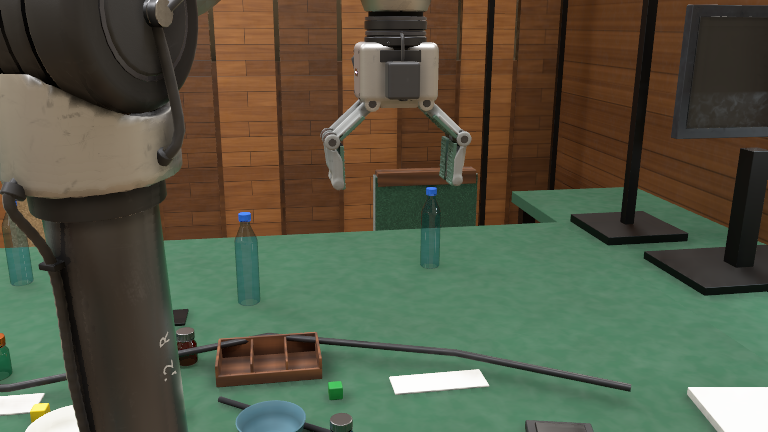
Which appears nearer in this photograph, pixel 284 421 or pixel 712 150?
pixel 284 421

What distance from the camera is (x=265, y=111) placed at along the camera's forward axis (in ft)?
13.28

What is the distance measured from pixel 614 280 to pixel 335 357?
93.0 centimetres

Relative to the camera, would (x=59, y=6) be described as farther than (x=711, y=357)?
No

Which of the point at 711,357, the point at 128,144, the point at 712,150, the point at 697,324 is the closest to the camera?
the point at 128,144

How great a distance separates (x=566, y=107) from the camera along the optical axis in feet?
13.22

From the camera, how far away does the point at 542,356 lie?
1544 mm

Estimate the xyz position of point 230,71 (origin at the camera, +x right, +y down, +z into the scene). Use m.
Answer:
(-0.894, -0.842, 3.951)

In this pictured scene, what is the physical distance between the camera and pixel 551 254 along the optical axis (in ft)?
7.32

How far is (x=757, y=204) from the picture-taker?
1994 millimetres

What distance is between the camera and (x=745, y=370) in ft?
4.88

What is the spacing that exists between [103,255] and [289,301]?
1475 mm

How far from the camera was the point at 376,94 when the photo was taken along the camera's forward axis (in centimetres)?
67.8

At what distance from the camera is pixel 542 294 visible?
74.76 inches

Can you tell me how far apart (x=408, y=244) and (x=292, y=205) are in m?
2.02

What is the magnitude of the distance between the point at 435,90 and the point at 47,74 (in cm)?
41.8

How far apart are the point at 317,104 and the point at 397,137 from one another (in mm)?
540

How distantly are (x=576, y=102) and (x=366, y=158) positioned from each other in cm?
129.4

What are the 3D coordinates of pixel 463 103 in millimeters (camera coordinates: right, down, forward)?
(497, -704, 4243)

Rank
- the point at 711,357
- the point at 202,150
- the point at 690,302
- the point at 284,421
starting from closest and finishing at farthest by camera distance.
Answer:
the point at 284,421 → the point at 711,357 → the point at 690,302 → the point at 202,150

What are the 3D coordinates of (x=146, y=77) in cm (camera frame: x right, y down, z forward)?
(-12.7, -7.4, 36.1)

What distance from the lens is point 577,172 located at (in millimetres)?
3923

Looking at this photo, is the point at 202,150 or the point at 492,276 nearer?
the point at 492,276
